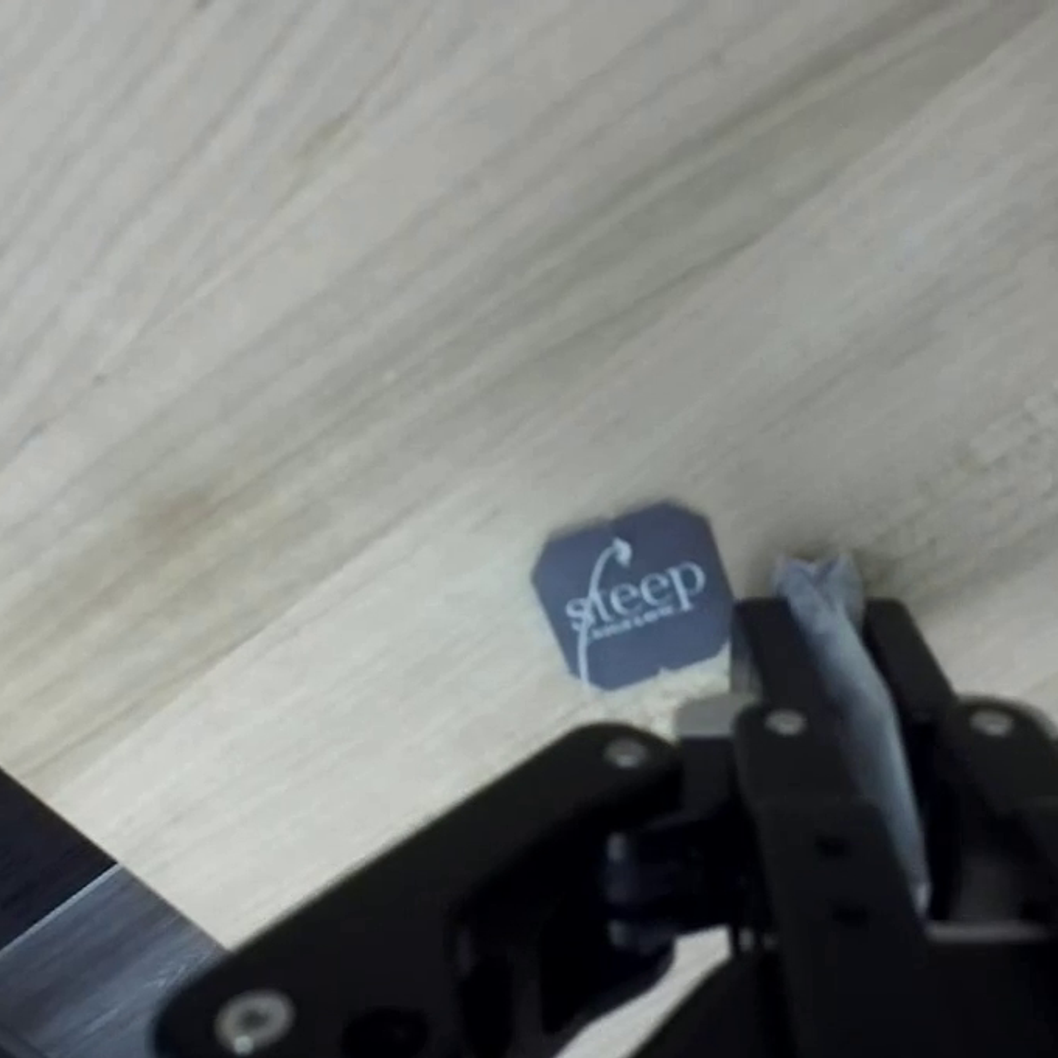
Operator: I'd like to know the width of the grey tag. Report lengths in centimeters. Reply in plain English.
Robot: roughly 2.7cm
Operator: The grey tag is how far from the camera (centimeters)? Reply in plain English.
Robot: I'd say 17.0cm.
